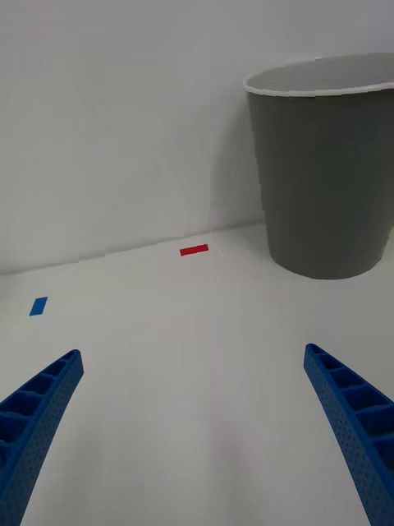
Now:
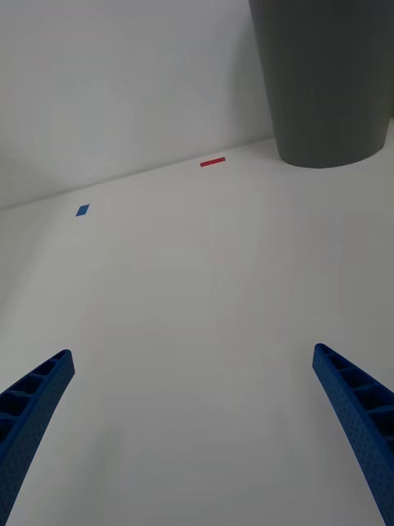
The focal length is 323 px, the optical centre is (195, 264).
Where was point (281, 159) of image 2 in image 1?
[271, 256]
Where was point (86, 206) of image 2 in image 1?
[43, 299]
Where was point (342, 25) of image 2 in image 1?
[360, 155]
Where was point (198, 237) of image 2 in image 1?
[187, 377]
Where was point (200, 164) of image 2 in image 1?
[180, 252]
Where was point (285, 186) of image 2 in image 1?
[282, 304]
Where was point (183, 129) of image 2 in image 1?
[161, 211]
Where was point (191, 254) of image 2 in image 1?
[181, 408]
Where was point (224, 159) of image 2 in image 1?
[207, 247]
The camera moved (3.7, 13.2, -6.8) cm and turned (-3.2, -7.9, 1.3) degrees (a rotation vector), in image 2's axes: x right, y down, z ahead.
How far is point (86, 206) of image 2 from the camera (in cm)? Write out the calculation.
Match in image 1: (43, 299)
Lens distortion: small
With the camera's turn undone = (43, 299) rotated by (3.2, 7.9, -1.3) degrees = (96, 282)
Parallax in y = 282 - 206 = 76 px
Pixels from centre = 282 - 264 = 18 px
Depth = (focal length * move down - pixels from centre * move ahead) / parallax = (323 * 13.2 - 18 * (-6.8)) / 76 = (4263.6 - (-122.4)) / 76 = 4386 / 76 = 57.7 cm
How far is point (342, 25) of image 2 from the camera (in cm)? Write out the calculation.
Match in image 1: (360, 155)
Lens distortion: small
With the camera's turn undone = (360, 155) rotated by (3.2, 7.9, -1.3) degrees = (422, 119)
Parallax in y = 119 - 25 = 94 px
Pixels from centre = 119 - 264 = -145 px
Depth = (focal length * move down - pixels from centre * move ahead) / parallax = (323 * 13.2 - (-145) * (-6.8)) / 94 = (4263.6 - 986) / 94 = 3277.6 / 94 = 34.9 cm
